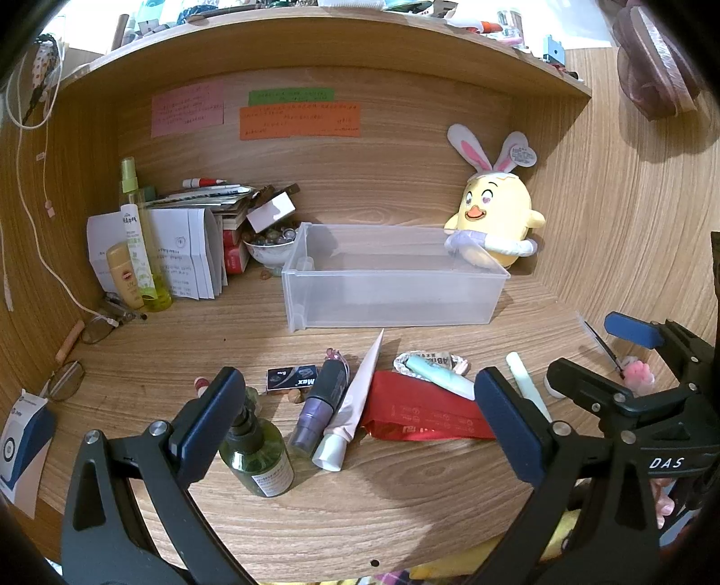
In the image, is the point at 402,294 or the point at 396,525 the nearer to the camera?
the point at 396,525

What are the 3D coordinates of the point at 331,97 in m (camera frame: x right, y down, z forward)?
(-0.047, -0.325, 0.380)

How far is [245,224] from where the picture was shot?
39.3 cm

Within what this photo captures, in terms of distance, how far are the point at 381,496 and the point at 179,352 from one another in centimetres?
25.0

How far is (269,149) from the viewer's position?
15.74 inches

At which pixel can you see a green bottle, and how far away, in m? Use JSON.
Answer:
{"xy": [258, 454], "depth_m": 0.124}

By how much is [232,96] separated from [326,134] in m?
0.178

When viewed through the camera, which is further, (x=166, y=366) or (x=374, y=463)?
(x=166, y=366)

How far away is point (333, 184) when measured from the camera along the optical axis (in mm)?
464

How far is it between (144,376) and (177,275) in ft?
0.472

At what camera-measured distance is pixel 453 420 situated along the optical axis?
0.635ft

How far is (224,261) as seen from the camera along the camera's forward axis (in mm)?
358

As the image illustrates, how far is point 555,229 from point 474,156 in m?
0.204

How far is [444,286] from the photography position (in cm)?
30.5

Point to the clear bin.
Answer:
(391, 275)

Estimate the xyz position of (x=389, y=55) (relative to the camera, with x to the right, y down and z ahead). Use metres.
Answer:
(0.043, -0.344, 0.292)

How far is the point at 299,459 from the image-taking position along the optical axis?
175 mm

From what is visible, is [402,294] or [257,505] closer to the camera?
[257,505]

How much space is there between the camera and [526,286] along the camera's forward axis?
426 millimetres
